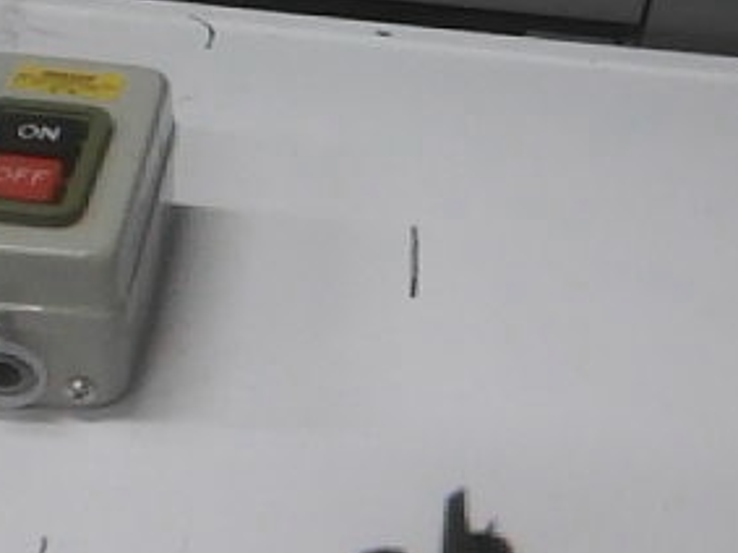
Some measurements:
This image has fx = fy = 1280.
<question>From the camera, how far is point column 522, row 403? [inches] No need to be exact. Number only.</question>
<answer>14</answer>
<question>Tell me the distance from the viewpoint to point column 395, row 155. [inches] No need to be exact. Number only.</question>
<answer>18</answer>
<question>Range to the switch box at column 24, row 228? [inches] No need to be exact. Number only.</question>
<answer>12</answer>
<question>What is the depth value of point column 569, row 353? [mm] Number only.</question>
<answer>365</answer>
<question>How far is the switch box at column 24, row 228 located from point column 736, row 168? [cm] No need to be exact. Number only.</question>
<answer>26</answer>
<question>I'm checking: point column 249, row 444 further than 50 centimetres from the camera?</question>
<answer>no</answer>
